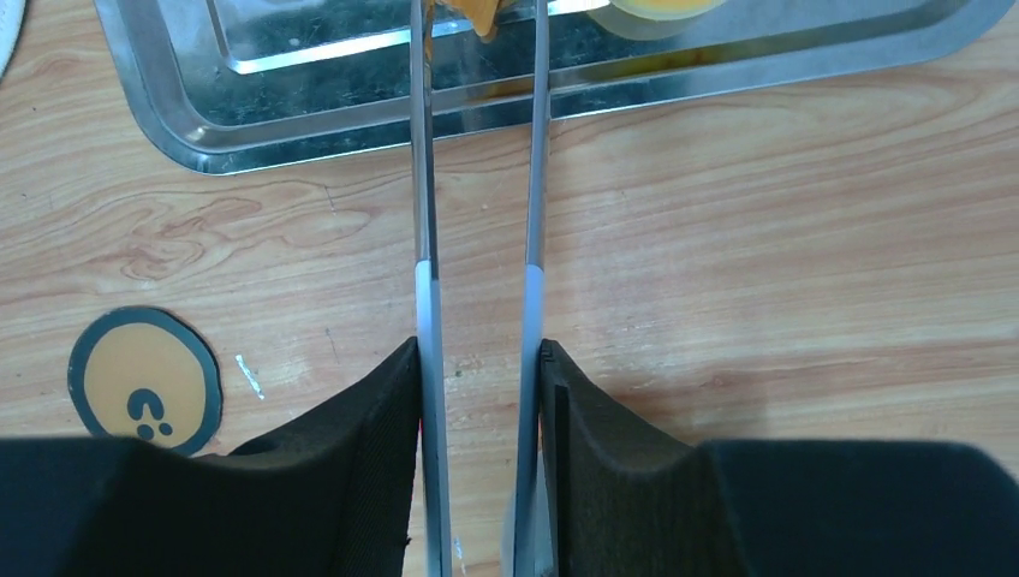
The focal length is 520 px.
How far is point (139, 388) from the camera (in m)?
0.268
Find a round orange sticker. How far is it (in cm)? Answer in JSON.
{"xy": [146, 379], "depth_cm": 26.6}
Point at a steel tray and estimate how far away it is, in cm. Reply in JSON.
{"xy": [180, 119], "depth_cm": 22.3}
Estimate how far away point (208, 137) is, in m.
0.225
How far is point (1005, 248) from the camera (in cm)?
21.5
